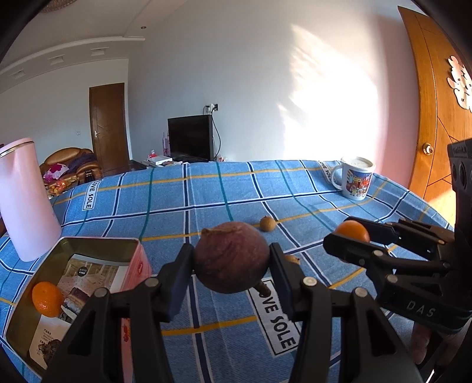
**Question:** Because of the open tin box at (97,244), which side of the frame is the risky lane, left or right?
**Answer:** Left

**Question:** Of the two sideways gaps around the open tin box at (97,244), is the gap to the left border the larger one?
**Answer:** No

